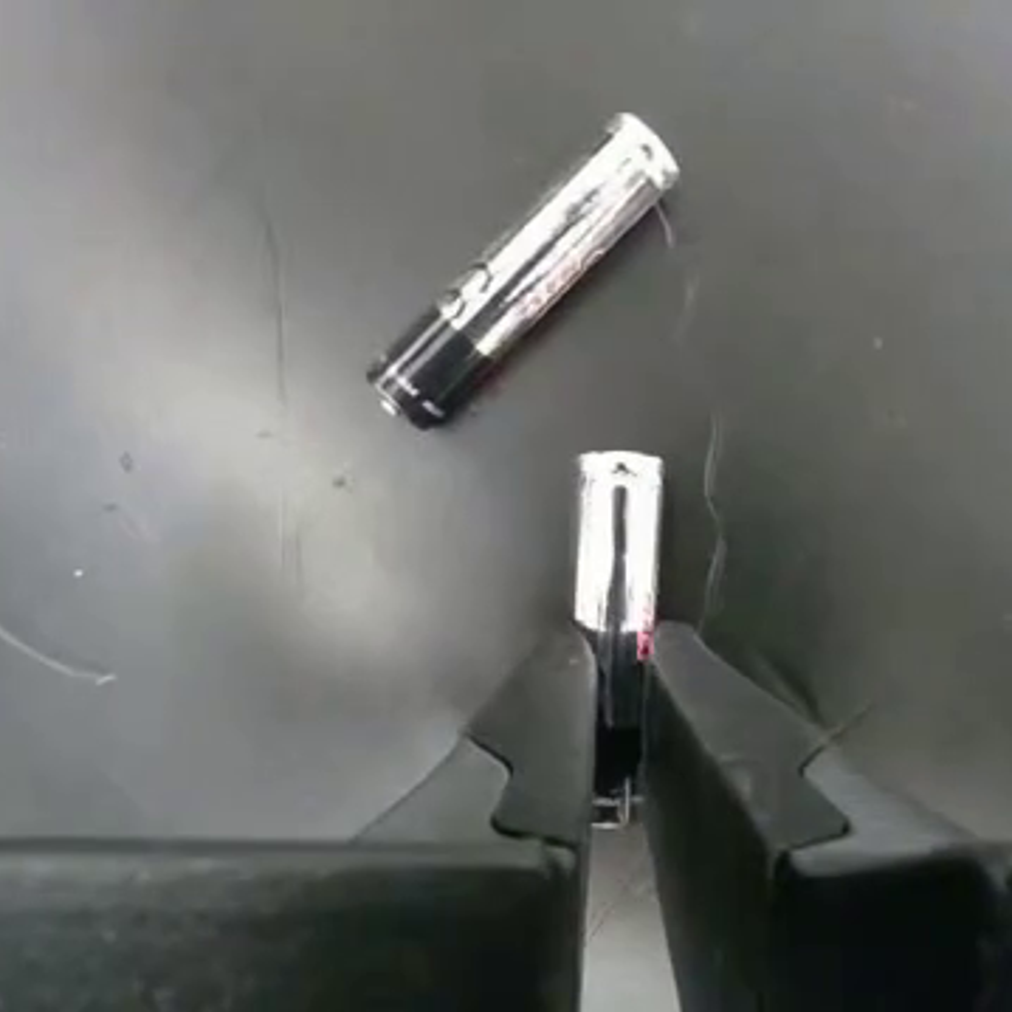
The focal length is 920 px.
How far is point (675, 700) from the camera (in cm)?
8.3
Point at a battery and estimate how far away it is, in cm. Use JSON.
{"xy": [497, 300], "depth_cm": 10.4}
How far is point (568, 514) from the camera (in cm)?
11.2
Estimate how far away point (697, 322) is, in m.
0.11
